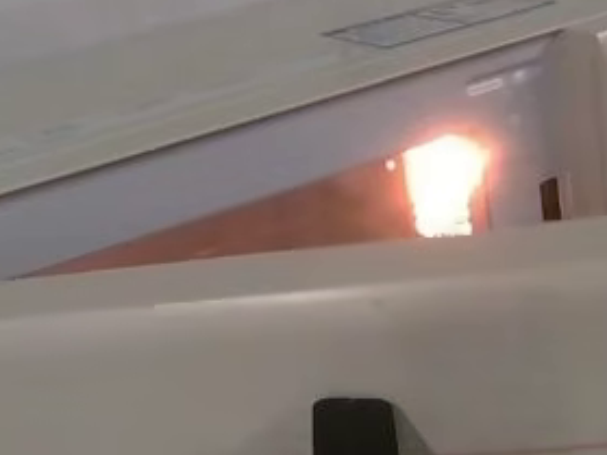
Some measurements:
Can you tell me whether the point at 440,7 or the point at 144,5 is closer to the camera?
The point at 440,7, it seems.
Is the point at 122,406 further back in the scene than the point at 534,9?
No
What's the 3D distance the point at 57,406 to the point at 144,5?
Roughly 46.1 cm in a straight line.
depth of the point at 57,406
Roughly 18.0 cm.
Tell me the distance from the viewpoint to the point at 440,1.
Close to 44.7 cm.
What's the z-distance of the point at 342,99 from the camera?
Its depth is about 30.2 cm.
